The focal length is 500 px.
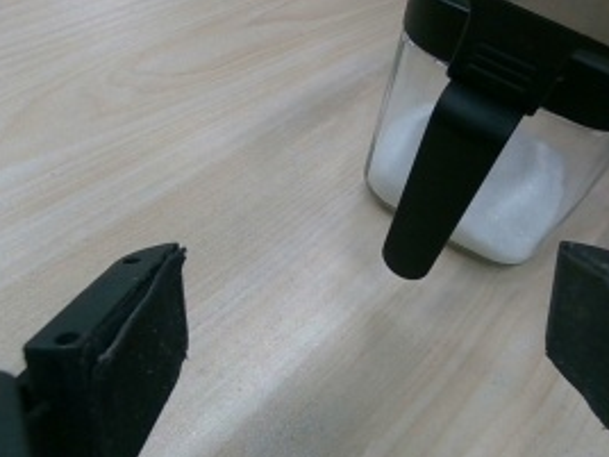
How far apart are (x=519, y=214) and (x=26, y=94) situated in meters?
0.197

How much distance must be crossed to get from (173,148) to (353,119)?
7.9 centimetres

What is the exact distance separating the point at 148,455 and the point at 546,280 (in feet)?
0.466

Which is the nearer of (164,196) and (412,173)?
(412,173)

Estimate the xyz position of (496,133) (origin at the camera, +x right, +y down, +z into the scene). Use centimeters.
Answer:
(4.4, -2.2, 11.1)

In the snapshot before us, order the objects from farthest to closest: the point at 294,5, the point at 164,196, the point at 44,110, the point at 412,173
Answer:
the point at 294,5 > the point at 44,110 > the point at 164,196 > the point at 412,173

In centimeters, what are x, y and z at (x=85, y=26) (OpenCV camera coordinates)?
(-10.6, -9.8, 24.4)

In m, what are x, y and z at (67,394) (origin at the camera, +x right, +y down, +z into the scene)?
(-0.030, 0.021, 0.064)

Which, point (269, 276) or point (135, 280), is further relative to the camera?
point (269, 276)

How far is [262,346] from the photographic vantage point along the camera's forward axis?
0.148 metres

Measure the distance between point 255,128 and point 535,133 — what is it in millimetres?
115

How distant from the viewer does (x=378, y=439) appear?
5.24 inches

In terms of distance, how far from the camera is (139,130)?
0.201m

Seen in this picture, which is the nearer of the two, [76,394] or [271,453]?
[76,394]

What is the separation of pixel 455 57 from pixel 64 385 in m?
0.100

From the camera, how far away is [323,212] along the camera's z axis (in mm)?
184

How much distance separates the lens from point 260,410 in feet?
0.445

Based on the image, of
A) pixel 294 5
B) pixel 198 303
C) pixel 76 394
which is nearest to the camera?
pixel 76 394

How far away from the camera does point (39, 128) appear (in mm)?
196

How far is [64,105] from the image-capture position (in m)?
0.206

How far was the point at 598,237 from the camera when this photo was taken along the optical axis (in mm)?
192

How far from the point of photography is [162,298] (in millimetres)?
85

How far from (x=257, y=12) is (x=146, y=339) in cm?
23.5
